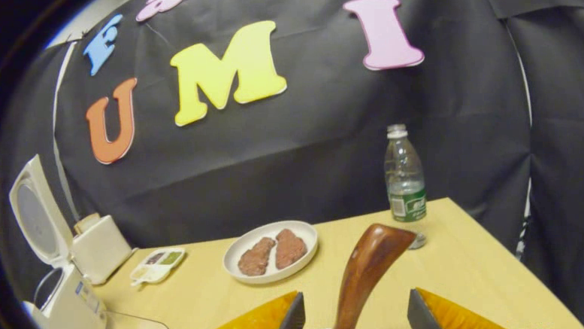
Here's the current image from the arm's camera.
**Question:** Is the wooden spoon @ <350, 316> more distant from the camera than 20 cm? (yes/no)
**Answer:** no

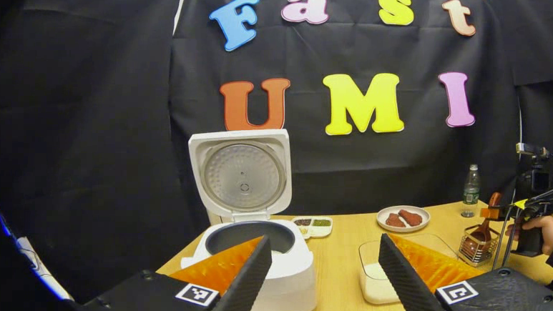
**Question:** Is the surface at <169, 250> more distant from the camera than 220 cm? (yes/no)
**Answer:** no

